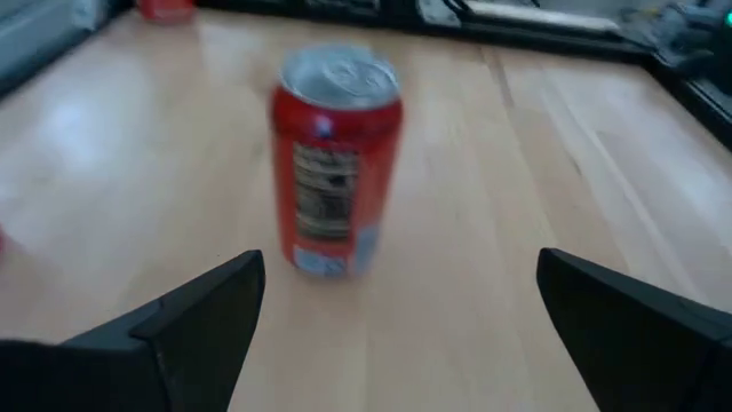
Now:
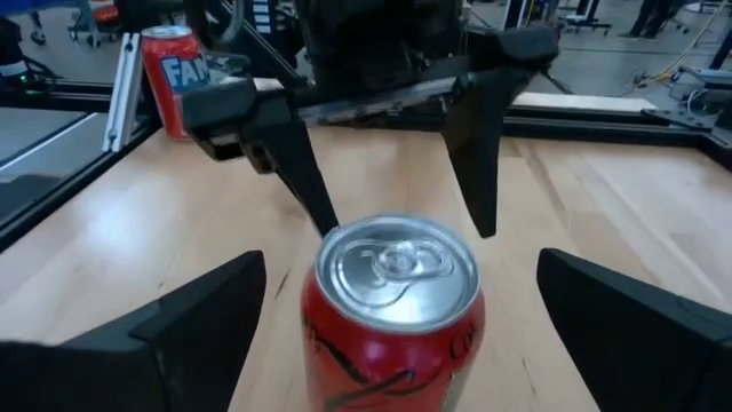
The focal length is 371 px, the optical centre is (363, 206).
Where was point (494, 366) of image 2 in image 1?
[432, 214]
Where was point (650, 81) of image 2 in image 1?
[635, 15]
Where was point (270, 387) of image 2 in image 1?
[249, 219]
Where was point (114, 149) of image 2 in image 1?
[84, 23]
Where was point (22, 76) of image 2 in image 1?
out of view
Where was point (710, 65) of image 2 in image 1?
[698, 3]
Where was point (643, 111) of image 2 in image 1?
[605, 29]
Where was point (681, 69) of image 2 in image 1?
[669, 5]
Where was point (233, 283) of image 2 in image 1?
on the gripper
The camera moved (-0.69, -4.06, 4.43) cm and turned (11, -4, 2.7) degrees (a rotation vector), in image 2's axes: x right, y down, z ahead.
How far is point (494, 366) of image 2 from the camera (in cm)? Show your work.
In image 1: (432, 214)
Lens distortion: small
With the camera's turn undone = (432, 214) rotated by (-11, 4, -2.7) degrees = (463, 283)
Shift in y = 283 - 366 = -83 px
Pixels from centre = 283 - 206 = 77 px
Depth = (focal length * move down - pixels from centre * move ahead) / shift = (371 * (-4.06) - 77 * 4.43) / (-83) = (-1506.26 - 341.11) / (-83) = -1847.37 / (-83) = 22.3 cm
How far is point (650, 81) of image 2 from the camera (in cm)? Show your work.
In image 1: (635, 15)
Lens distortion: small
With the camera's turn undone = (635, 15) rotated by (-11, 4, -2.7) degrees = (645, 78)
Shift in x = 645 - 650 = -5 px, too small to triangulate
Depth ~ 342.6 cm
